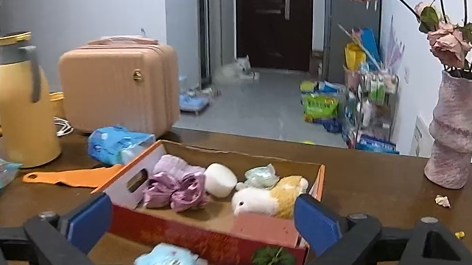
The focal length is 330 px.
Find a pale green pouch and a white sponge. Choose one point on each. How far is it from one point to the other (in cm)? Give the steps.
Pale green pouch: pixel (261, 176), depth: about 55.2 cm
White sponge: pixel (219, 178), depth: about 57.4 cm
Offset in the image plane: about 7.1 cm
Depth offset = 57.4 - 55.2 = 2.2 cm
Straight-line distance = sqrt(offset in the image plane^2 + depth offset^2) = sqrt(7.1^2 + 2.2^2) = 7.4 cm
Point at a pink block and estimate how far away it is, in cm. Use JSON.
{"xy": [262, 228], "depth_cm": 45.2}
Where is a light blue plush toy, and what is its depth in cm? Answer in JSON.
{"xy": [164, 263], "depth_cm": 39.0}
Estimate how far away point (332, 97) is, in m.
2.806
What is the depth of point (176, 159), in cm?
62.8
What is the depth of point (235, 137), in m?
0.847
